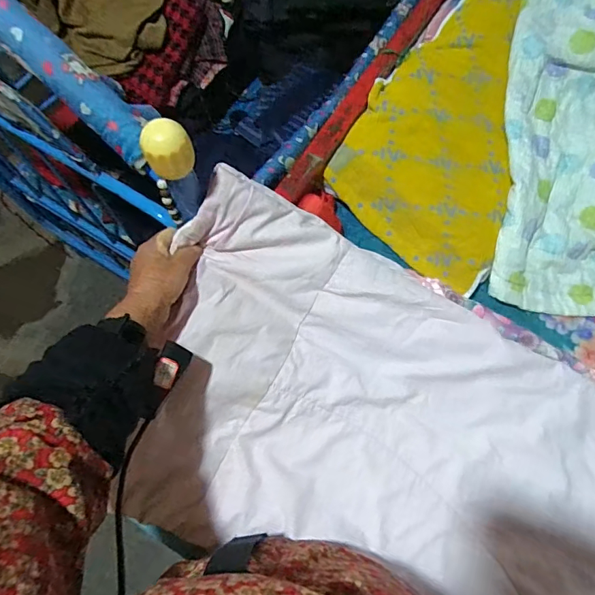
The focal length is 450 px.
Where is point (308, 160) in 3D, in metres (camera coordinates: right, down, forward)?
(0.016, -0.192, 0.630)

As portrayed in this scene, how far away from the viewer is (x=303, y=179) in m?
0.621

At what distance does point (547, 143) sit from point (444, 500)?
547 millimetres

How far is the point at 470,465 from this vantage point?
52.8 centimetres

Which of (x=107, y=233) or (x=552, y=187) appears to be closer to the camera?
(x=552, y=187)

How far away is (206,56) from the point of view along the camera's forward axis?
984 mm

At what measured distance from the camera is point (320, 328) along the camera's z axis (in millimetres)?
547

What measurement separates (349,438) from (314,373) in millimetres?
87

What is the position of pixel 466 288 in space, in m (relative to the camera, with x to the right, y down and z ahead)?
(0.241, -0.012, 0.629)

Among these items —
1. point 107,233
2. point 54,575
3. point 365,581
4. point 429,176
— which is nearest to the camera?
point 54,575

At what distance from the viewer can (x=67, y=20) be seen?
0.900 meters

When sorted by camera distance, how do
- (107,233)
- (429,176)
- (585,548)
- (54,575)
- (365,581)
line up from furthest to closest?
1. (107,233)
2. (429,176)
3. (585,548)
4. (365,581)
5. (54,575)

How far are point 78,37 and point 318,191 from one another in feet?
2.044

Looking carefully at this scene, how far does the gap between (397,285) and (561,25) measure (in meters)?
0.536

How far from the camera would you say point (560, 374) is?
55.6cm

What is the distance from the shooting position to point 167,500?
1.613 feet

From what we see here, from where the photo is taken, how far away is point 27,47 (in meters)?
0.415

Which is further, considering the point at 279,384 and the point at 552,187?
the point at 552,187

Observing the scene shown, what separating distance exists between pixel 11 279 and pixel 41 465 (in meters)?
1.269

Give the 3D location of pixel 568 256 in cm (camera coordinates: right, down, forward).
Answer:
(40.8, -6.2, 66.0)

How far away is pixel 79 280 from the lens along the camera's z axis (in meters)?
1.367

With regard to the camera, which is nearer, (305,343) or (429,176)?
(305,343)

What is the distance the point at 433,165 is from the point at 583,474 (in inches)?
17.55
